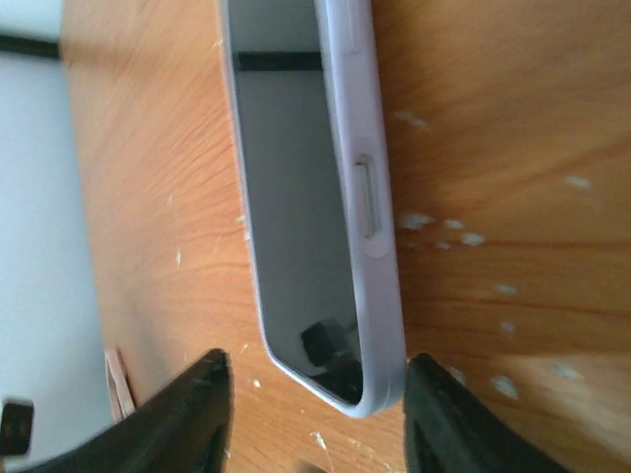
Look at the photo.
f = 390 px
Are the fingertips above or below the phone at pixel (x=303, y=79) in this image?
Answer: Below.
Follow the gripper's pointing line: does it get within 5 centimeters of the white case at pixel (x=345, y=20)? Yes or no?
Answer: No.
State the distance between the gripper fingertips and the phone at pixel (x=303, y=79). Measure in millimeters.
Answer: 78 millimeters.
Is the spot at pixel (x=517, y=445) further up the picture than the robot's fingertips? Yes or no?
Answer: No.
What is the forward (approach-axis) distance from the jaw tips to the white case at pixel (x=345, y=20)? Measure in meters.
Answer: 0.031 meters.
